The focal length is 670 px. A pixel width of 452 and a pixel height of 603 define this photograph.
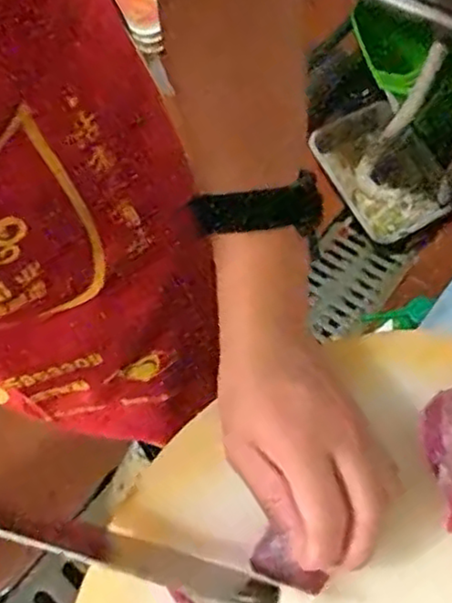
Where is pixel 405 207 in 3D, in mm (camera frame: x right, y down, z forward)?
(373, -196, 1334)

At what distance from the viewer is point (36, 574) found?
3.874ft

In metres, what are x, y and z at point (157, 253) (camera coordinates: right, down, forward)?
(-0.053, -0.040, 0.549)

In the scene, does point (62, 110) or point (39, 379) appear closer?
point (62, 110)

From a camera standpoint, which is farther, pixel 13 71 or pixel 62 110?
pixel 62 110

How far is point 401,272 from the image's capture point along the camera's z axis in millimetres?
1327

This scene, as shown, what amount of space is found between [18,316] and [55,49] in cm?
20.8

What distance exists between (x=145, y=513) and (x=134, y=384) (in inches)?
10.58

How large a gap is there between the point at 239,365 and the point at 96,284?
0.701ft

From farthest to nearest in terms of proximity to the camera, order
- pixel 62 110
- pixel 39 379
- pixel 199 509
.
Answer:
1. pixel 39 379
2. pixel 62 110
3. pixel 199 509

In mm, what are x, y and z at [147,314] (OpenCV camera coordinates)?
(-65, 9, 587)

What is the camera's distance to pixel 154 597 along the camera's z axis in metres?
0.356

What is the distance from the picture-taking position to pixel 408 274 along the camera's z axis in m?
1.327

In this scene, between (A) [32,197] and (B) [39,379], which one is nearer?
(A) [32,197]

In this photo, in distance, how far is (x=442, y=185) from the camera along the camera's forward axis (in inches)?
51.36

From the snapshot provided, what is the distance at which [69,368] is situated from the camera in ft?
1.952

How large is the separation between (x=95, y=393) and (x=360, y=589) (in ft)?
1.162

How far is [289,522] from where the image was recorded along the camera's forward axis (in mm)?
324

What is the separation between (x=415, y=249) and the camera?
4.356 ft

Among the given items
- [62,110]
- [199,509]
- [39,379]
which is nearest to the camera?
[199,509]

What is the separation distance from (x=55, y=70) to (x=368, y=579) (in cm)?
33.3

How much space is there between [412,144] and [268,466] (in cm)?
115.4

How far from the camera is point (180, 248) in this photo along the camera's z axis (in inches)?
22.02
